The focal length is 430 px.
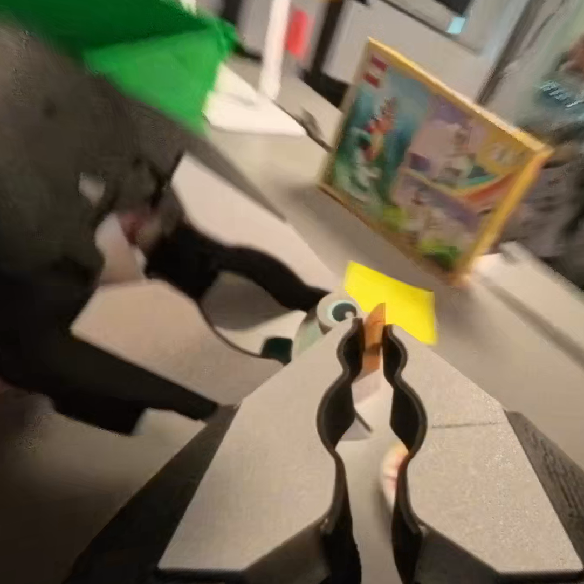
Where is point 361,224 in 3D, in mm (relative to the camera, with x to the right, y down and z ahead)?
(80, -66, 471)

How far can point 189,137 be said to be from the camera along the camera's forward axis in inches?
6.50

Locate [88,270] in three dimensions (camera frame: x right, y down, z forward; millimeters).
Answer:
(-50, -3, 128)

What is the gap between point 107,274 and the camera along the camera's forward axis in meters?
0.15

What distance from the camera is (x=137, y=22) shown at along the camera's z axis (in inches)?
17.75

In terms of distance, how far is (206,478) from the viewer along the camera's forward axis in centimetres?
8.0

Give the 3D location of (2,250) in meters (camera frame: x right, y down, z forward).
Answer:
(-0.063, -0.007, 0.116)

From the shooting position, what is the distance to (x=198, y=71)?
38.8 cm

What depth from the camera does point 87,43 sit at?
465mm

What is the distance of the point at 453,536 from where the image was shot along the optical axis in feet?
0.19

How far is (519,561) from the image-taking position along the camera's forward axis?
5.4 cm

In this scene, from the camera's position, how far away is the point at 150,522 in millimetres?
72
